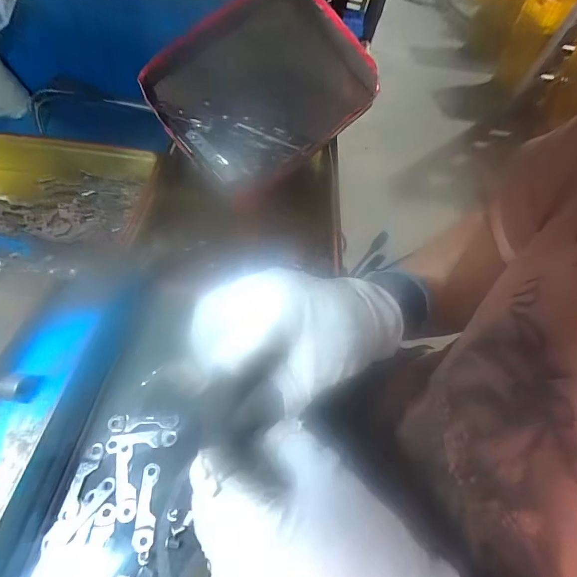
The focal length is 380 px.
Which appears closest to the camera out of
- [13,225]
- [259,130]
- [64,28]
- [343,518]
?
[343,518]

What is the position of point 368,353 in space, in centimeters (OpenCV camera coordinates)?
(4.8, 3.9, 23.2)

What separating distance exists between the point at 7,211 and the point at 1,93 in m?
0.227

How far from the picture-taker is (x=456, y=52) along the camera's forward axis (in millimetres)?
534

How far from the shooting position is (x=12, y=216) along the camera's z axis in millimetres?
445

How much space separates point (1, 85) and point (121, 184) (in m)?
0.251

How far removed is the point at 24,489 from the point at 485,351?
28.0cm

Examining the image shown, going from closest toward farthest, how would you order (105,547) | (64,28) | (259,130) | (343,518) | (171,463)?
(343,518)
(105,547)
(171,463)
(259,130)
(64,28)

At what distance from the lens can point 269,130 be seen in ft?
1.665

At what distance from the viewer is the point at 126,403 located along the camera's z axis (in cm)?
27.8

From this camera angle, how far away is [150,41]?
59.7 cm

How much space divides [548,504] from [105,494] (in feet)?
0.787

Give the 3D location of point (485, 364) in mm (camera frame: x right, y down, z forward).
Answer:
(115, 44, 225)

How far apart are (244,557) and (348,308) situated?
0.426ft

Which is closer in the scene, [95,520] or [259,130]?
[95,520]

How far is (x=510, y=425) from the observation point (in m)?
0.198

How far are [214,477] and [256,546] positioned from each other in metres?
0.033

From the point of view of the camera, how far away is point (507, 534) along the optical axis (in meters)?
0.182

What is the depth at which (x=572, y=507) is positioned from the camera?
16.3 cm

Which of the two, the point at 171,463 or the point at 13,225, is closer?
the point at 171,463

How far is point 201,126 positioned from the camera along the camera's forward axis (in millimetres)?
489

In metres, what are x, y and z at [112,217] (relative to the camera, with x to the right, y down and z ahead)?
(-0.213, -0.087, 0.455)

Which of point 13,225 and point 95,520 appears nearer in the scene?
point 95,520
